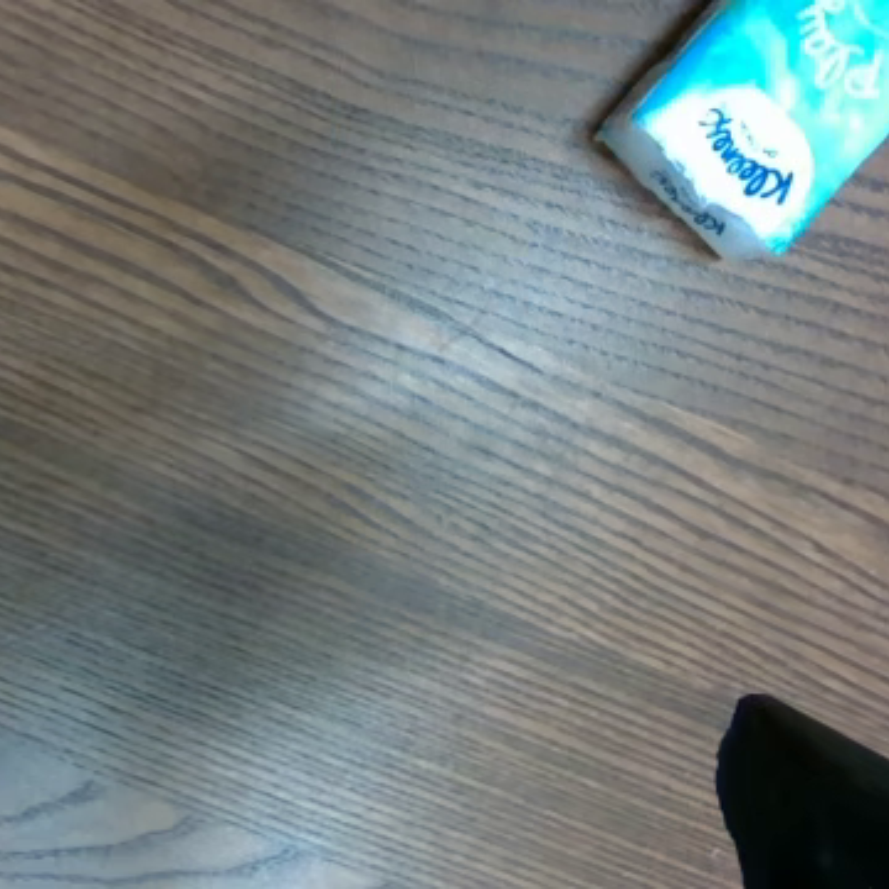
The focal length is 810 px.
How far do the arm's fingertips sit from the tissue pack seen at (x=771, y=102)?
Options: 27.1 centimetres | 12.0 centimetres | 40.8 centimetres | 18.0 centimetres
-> 18.0 centimetres
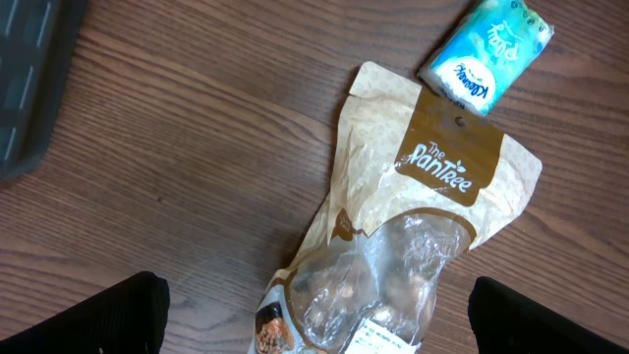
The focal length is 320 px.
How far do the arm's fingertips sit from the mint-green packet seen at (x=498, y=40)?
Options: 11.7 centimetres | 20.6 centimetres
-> 20.6 centimetres
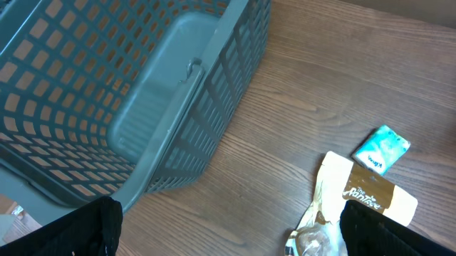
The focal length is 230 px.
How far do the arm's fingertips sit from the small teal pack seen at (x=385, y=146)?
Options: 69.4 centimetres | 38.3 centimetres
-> 38.3 centimetres
